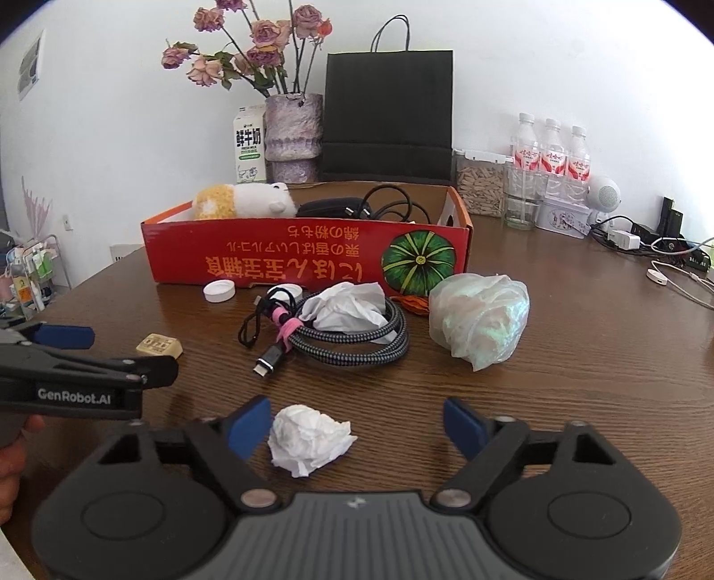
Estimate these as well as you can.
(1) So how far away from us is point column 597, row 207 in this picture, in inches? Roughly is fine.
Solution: About 21 inches.
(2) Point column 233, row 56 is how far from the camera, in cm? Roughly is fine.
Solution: Around 52 centimetres.
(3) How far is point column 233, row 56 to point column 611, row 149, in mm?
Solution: My estimate is 871 millimetres.
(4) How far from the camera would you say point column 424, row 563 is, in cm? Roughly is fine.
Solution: It's about 4 centimetres away.
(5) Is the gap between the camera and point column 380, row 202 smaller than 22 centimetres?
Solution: No
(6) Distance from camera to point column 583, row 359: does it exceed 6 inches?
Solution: Yes
